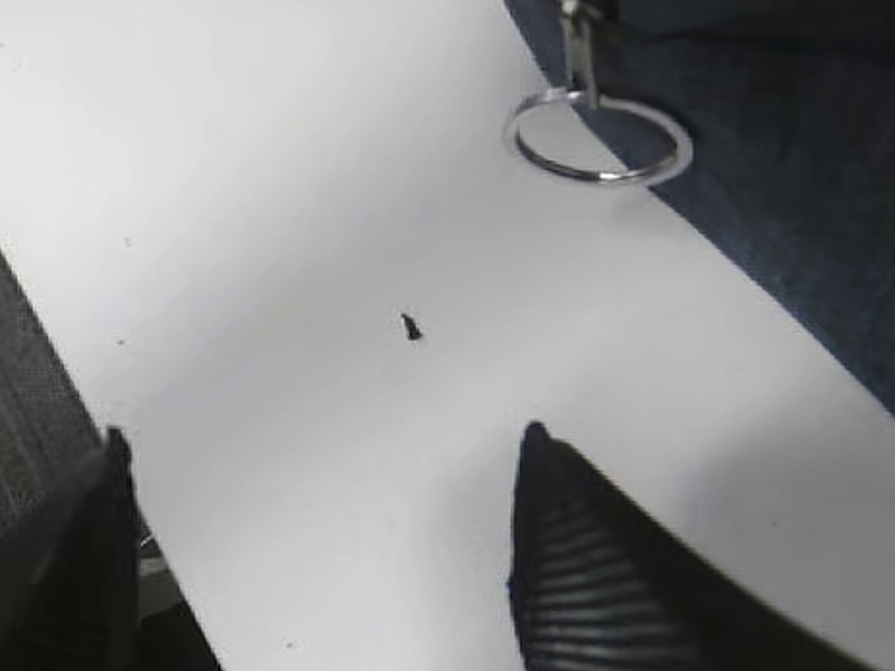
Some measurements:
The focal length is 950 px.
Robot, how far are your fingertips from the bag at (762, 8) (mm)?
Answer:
The gap is 76 mm.
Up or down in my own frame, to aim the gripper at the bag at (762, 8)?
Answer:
The gripper should go up.
